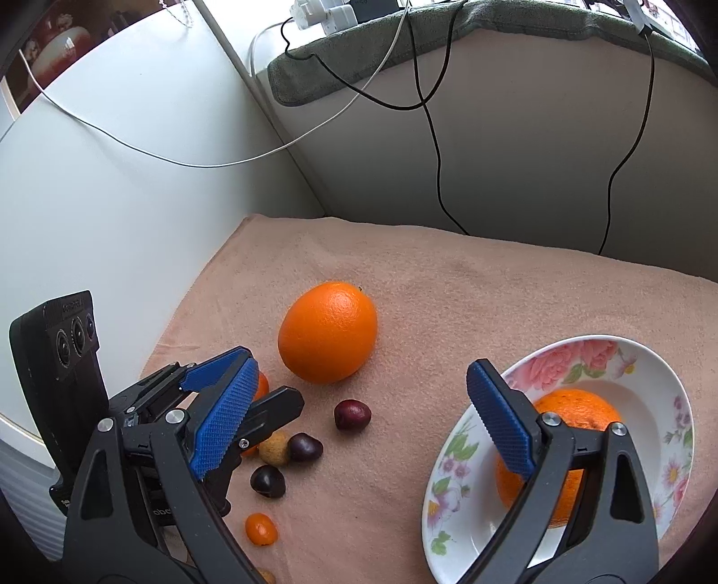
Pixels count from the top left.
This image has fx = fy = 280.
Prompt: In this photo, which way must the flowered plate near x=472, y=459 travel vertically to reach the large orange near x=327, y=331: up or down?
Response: up

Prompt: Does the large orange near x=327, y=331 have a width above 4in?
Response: nope

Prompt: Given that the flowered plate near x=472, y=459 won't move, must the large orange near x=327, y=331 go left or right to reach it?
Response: right

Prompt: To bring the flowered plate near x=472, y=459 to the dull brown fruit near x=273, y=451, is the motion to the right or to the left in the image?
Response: left

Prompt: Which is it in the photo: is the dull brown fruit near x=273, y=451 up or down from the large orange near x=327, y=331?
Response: down

